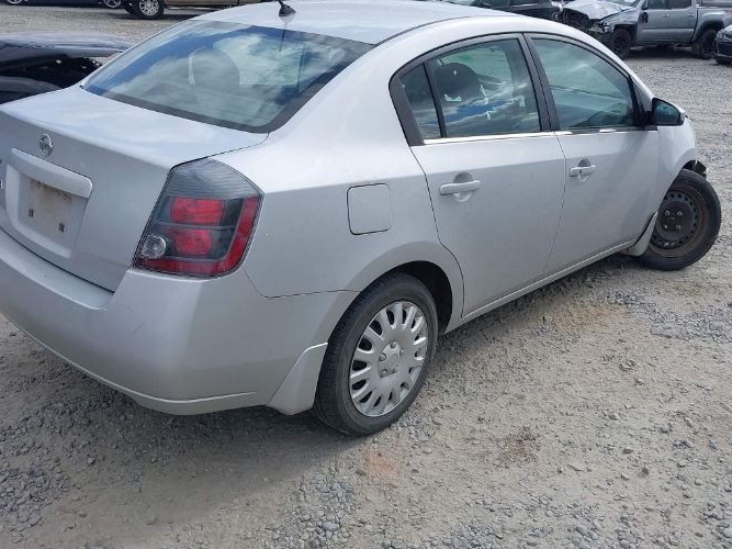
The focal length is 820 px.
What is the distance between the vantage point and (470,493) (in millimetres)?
3129

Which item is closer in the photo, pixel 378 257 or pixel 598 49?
pixel 378 257

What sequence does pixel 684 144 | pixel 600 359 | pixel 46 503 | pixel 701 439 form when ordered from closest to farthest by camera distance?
pixel 46 503, pixel 701 439, pixel 600 359, pixel 684 144

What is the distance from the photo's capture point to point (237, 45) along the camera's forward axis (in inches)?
139

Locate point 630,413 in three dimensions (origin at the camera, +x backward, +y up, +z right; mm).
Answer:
(-3726, -627, 1196)

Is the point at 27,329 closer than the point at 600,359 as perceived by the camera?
Yes

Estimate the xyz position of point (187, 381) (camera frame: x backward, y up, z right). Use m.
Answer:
(-2.70, -0.35, -0.59)

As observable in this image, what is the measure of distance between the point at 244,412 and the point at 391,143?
4.39 ft

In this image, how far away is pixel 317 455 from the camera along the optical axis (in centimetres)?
331

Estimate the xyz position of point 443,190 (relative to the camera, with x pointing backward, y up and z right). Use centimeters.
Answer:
(-330, 34, 31)

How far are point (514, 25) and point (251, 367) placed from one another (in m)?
2.19

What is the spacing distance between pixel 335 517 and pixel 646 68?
16.8 metres

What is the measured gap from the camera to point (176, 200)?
2.64 meters

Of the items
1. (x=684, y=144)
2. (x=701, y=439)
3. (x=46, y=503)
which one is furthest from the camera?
(x=684, y=144)

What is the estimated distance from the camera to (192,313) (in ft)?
8.57

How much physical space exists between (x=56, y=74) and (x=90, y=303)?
182 inches

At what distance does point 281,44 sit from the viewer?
11.3 feet

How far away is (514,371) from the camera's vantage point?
4052 millimetres

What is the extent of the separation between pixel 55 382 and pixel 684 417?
283 cm

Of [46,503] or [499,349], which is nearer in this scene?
[46,503]

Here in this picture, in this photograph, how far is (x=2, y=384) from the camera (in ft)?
12.0

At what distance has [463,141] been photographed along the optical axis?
3487 mm

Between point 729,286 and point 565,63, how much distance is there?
200 centimetres
